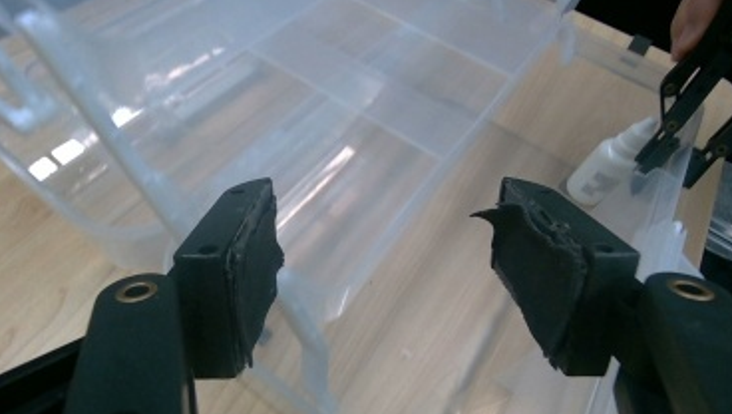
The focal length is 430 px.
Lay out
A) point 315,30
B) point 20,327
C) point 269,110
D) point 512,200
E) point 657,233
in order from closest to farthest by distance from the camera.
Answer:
point 512,200 < point 657,233 < point 20,327 < point 269,110 < point 315,30

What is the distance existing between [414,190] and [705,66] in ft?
0.635

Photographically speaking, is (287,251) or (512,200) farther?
(287,251)

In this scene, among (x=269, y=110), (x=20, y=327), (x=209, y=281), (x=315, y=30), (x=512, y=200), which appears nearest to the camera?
(x=209, y=281)

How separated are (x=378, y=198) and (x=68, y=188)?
228mm

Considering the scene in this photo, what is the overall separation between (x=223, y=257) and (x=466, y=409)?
0.232m

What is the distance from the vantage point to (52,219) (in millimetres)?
291

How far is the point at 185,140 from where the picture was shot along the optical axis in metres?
0.343

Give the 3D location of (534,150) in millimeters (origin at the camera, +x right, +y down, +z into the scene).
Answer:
(151, -51, 394)

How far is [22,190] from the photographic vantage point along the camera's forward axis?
30.1 centimetres

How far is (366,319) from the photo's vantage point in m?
0.281

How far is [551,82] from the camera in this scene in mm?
456

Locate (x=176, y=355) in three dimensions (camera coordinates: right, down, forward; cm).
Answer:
(-2.6, 2.0, 5.8)

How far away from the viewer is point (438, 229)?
33.0 cm

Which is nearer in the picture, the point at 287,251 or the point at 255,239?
the point at 255,239

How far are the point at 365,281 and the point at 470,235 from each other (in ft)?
0.303

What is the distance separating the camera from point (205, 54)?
1.313 ft

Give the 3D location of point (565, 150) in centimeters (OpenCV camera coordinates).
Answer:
(18.3, -5.2, 40.0)

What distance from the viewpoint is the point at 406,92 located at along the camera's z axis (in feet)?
1.350

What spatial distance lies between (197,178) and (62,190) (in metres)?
0.094

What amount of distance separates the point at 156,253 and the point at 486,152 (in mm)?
277

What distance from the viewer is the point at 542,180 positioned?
37.4 cm

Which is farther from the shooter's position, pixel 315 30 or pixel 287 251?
pixel 315 30
